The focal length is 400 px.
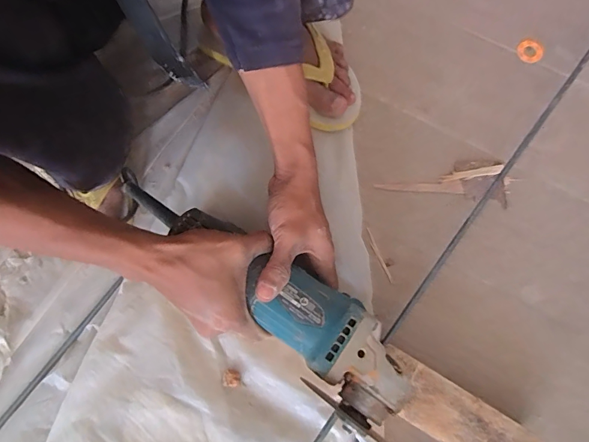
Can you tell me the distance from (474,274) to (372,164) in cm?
17.0

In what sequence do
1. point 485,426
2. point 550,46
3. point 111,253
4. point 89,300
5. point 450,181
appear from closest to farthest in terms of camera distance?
point 111,253, point 485,426, point 89,300, point 450,181, point 550,46

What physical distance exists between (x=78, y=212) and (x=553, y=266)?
1.617 ft

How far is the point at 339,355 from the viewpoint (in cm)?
31.4

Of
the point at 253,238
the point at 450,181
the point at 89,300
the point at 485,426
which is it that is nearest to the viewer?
the point at 253,238

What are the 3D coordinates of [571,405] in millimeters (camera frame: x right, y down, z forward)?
(294, 196, 432)

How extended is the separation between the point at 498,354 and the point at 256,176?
33.2cm

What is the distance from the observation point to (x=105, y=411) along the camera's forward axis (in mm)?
396

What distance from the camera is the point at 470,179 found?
1.581 feet

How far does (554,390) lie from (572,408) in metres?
0.024

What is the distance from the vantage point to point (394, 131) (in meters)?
0.490

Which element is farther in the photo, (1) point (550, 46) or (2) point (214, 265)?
(1) point (550, 46)

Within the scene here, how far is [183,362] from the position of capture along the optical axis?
1.344 feet

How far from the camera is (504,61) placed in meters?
0.521

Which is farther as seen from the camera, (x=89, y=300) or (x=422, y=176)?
(x=422, y=176)

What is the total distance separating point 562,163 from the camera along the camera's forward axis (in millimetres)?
493

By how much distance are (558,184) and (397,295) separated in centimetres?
24.2

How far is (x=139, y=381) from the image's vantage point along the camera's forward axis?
40.2cm

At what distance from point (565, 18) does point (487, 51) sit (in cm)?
12.2

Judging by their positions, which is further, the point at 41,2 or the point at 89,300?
the point at 89,300

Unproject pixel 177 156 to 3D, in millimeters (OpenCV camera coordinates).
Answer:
(-138, -76, 469)

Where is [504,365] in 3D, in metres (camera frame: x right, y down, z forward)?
(0.228, 0.157, 0.441)

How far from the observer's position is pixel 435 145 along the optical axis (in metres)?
0.490
